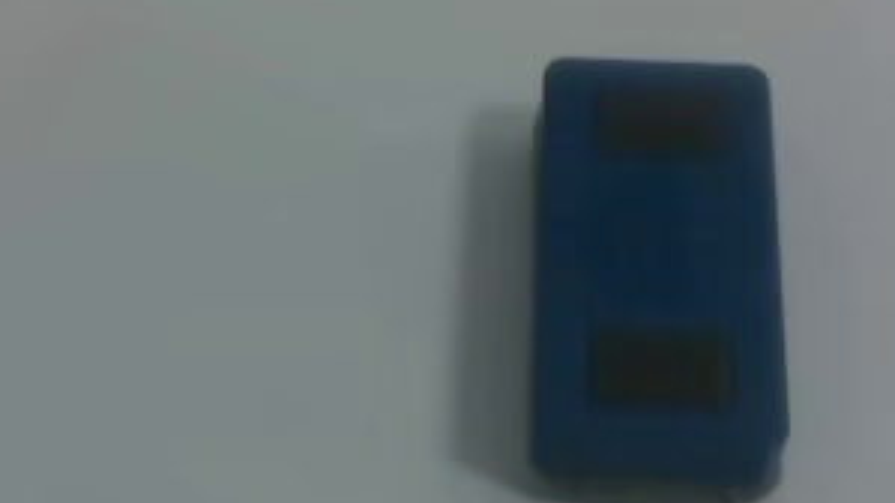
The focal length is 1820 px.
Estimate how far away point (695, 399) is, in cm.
40.8
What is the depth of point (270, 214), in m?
0.459
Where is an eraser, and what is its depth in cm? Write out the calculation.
Position in the image: (657, 282)
Edges: (531, 282), (779, 282)
Apparent size = 779 - 531 = 248 px
Physical size ≈ 5.7 cm
Distance = focal length × physical size / apparent size = 1820 × 5.7 / 248 = 41.8 cm
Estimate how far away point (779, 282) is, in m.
0.421
